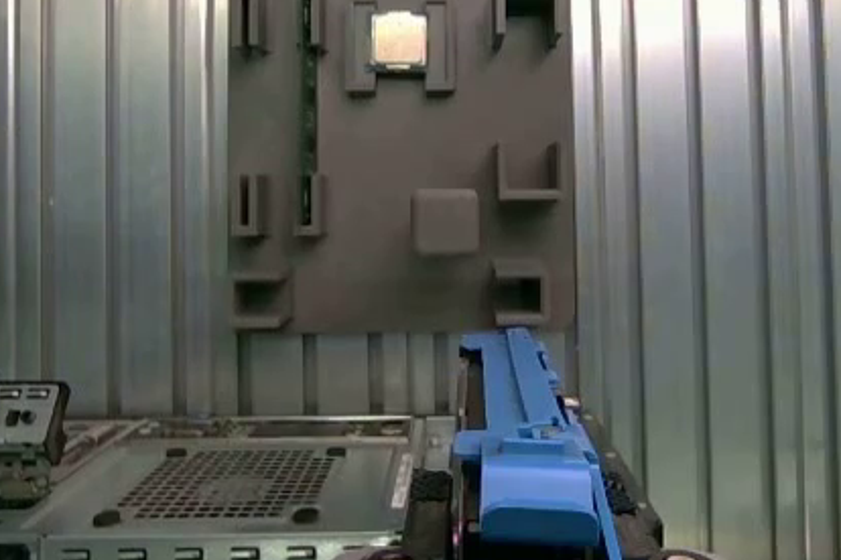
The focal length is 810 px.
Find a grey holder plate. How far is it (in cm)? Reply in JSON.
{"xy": [401, 145], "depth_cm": 48.2}
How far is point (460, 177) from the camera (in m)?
0.48
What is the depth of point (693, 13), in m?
0.50
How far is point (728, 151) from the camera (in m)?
0.50
